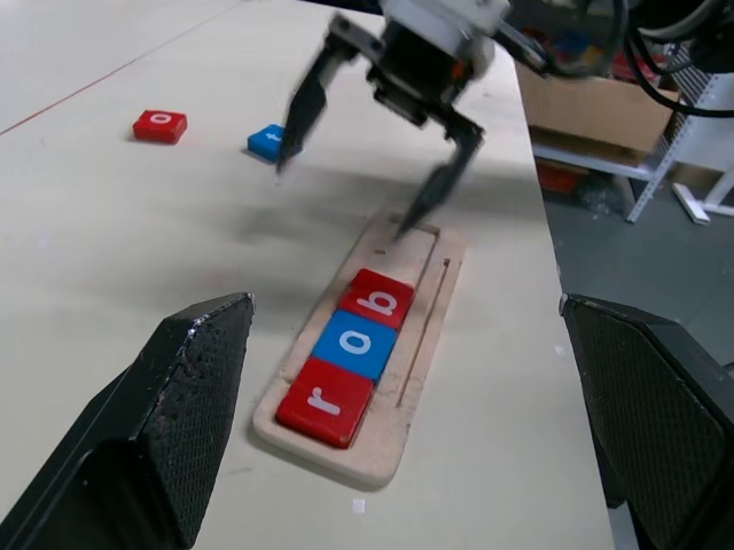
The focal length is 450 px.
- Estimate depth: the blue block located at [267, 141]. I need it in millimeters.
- 331 millimeters
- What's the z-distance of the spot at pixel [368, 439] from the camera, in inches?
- 7.2 inches
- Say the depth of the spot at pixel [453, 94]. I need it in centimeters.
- 23.0 centimeters
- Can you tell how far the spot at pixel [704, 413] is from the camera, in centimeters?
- 6.1 centimeters
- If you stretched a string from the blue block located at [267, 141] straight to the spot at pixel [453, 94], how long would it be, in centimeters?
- 15.4 centimeters
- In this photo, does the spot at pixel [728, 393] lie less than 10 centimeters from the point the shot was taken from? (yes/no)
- yes
